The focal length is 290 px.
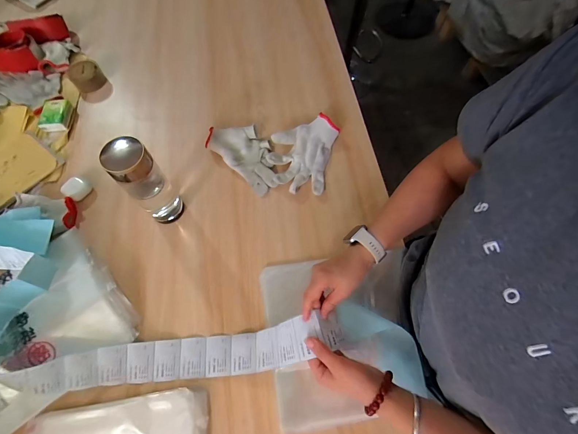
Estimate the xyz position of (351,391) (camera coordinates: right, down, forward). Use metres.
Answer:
(0.078, 0.221, 0.372)

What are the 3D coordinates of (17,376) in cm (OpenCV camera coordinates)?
(-36.8, 21.5, 37.7)

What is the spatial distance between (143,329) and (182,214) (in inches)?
8.45

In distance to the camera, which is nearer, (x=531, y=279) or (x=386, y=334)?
(x=531, y=279)

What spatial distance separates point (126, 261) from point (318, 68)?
2.046 feet

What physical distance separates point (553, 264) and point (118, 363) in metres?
0.548

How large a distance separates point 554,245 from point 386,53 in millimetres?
1794

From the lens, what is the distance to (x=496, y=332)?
9.17 inches

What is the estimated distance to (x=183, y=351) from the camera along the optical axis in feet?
1.531

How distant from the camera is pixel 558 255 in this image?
203mm

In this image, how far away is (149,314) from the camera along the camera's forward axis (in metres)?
0.480

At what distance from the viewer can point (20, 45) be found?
0.653 meters

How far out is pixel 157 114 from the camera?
2.162 ft

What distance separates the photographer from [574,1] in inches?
48.66

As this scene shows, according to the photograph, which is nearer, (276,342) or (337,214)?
(276,342)

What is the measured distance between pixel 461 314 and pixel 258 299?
0.331 meters

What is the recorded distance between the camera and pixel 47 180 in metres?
0.579

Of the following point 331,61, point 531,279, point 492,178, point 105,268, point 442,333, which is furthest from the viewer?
point 331,61

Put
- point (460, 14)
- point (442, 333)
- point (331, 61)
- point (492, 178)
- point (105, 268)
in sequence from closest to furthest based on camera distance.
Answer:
point (492, 178), point (442, 333), point (105, 268), point (331, 61), point (460, 14)

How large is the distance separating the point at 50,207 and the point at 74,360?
0.964 ft

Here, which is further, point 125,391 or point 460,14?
point 460,14

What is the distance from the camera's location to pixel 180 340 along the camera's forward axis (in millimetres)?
472

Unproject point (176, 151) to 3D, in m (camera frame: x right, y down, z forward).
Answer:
(-0.252, -0.148, 0.633)
